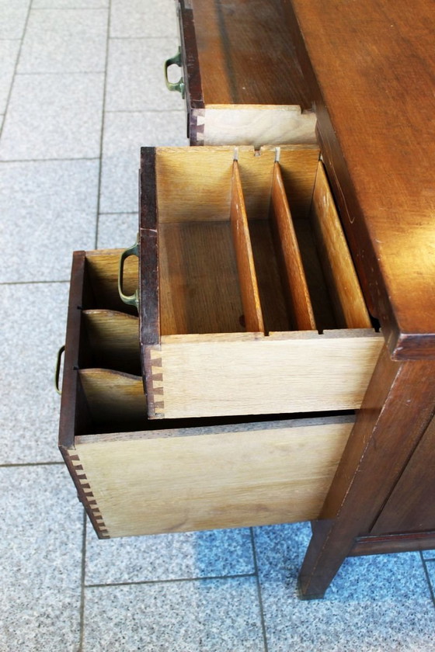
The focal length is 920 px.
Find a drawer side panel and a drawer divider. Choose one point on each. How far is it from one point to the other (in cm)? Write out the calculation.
Drawer side panel: at (213, 477), depth ≈ 136.0 cm
Drawer divider: at (244, 255), depth ≈ 132.3 cm
Gap in the image plane ≈ 32.8 cm
Depth gap = 136.0 - 132.3 = 3.7 cm
Total distance = √(gap in the image plane² + depth gap²) = √(32.8² + 3.7²) = 33.0 cm
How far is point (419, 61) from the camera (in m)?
1.249
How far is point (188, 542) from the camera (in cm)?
166.6
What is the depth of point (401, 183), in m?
1.110
